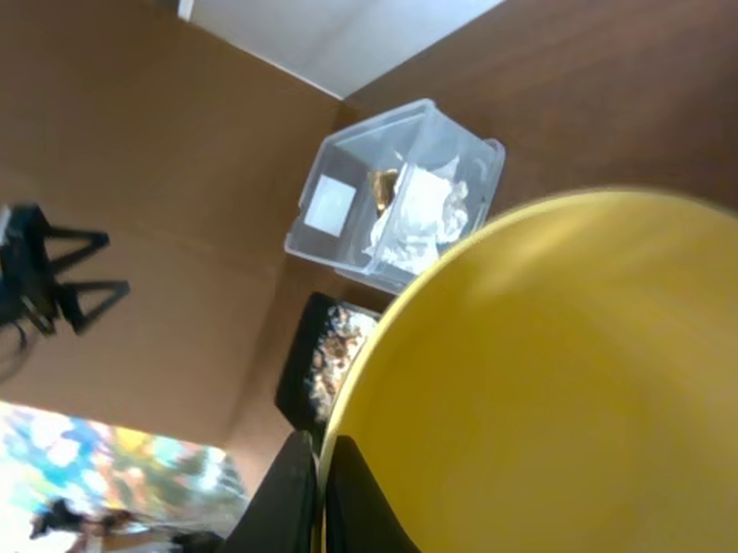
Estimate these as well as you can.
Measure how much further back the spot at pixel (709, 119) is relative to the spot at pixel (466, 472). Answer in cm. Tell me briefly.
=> Roughly 23.1 centimetres farther from the camera.
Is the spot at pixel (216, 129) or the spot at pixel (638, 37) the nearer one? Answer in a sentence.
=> The spot at pixel (638, 37) is the nearer one.
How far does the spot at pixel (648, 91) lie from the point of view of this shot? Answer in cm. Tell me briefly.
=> Roughly 41.5 centimetres from the viewpoint.
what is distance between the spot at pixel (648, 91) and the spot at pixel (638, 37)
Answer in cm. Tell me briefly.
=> approx 6.2 centimetres
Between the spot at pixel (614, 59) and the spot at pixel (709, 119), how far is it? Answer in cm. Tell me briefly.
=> Roughly 12.6 centimetres in a straight line.
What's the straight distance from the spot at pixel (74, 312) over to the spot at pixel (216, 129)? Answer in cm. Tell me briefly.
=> Estimated: 58.6 centimetres.
